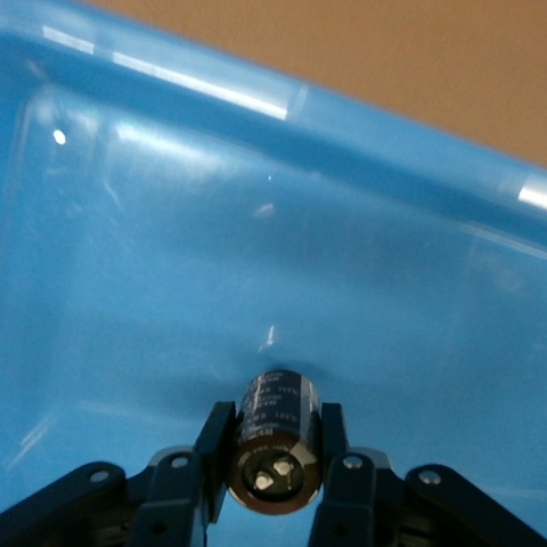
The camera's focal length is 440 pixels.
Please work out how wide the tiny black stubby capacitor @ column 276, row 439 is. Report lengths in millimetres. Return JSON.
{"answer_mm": 28}

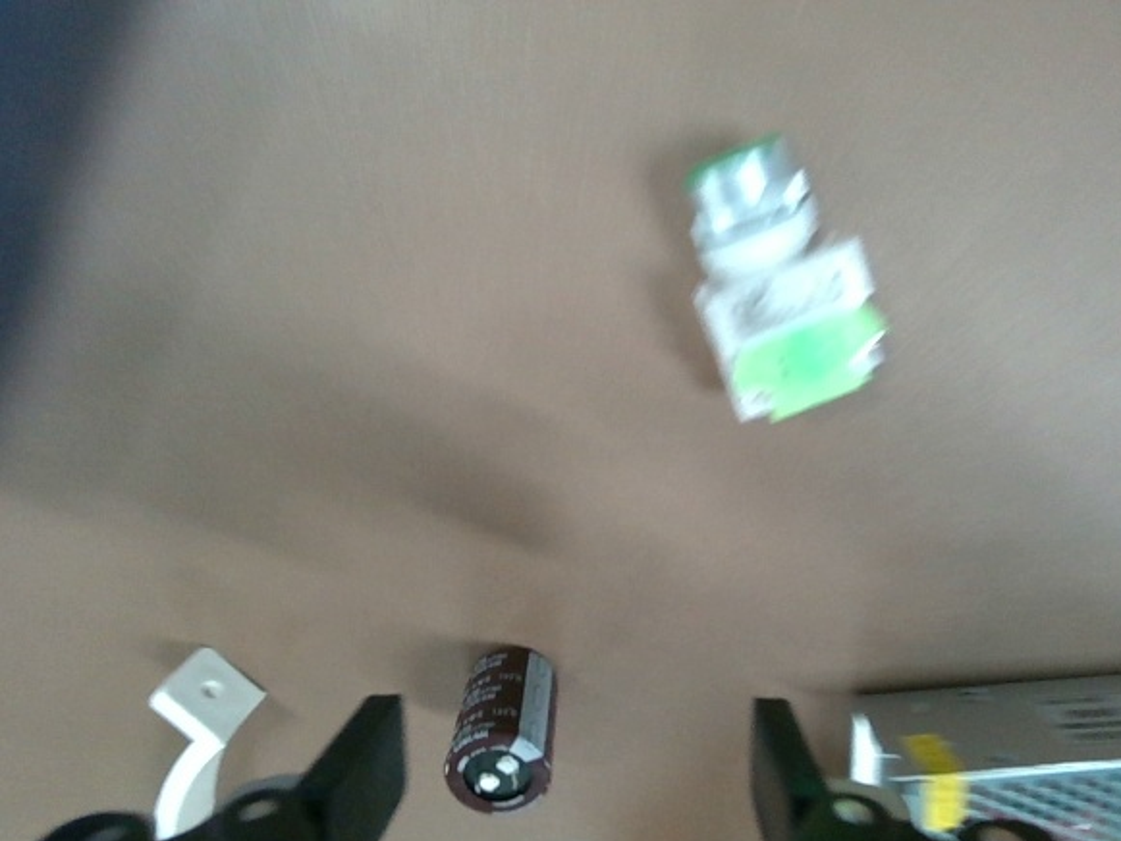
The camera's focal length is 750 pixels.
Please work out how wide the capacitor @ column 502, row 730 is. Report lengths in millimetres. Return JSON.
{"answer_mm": 28}

